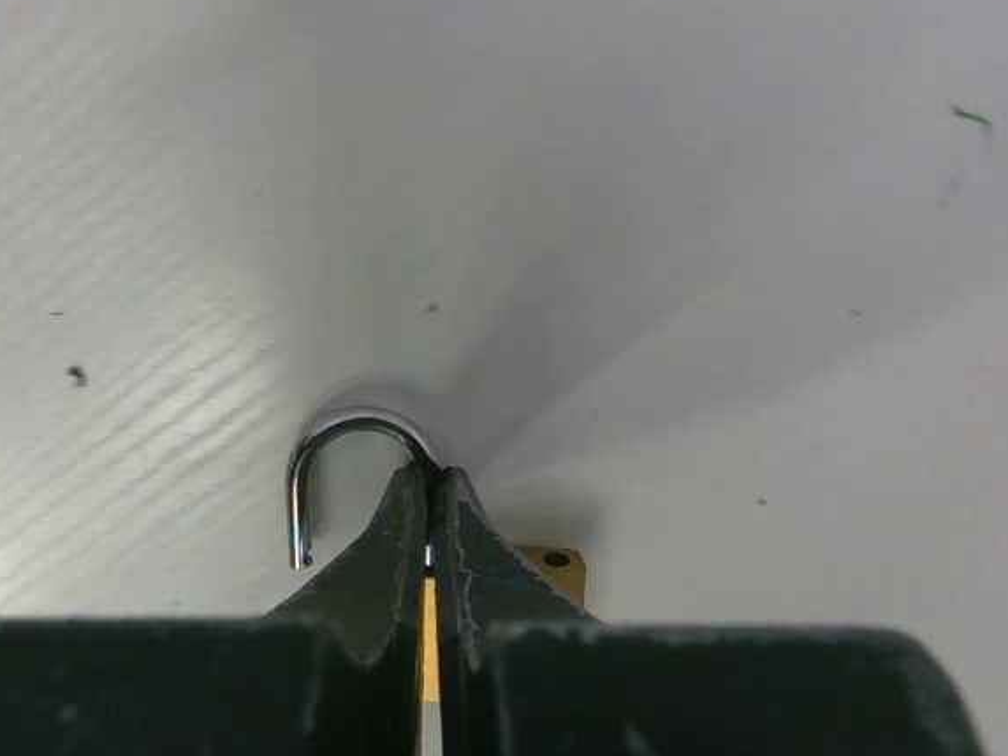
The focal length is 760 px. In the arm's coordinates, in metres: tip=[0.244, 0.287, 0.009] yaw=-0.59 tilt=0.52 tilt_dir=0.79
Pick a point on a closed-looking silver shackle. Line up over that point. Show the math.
Closed-looking silver shackle: at (363, 419)
Where the gripper would land: (430, 474)
Error right in the picture ≈ -0.013 m
Error up in the picture ≈ 0.014 m
Picture right, in the arm's axes = (cos(yaw), sin(yaw)) = (cos(-0.59), sin(-0.59)) = (0.831, -0.556)
Picture up, in the arm's axes = (-sin(yaw), cos(yaw)) = (0.556, 0.831)
Move = error right × picture right + error up × picture up = -0.013 × (0.831, -0.556) + 0.014 × (0.556, 0.831) = (-0.003, 0.019) m
New position = tip + move = (0.244, 0.287) + (-0.003, 0.019) = (0.241, 0.306) m
Length of the move = √((-0.003)² + 0.019²) = 0.019 m
Already lined up (within 0.02 m)? 0.019 < 0.02, so yes
